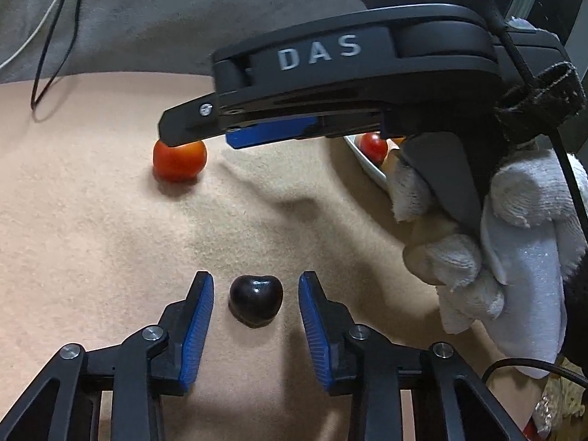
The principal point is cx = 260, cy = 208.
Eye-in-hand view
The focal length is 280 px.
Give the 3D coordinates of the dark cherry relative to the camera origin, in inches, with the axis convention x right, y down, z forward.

(0.0, 1.6, 4.7)

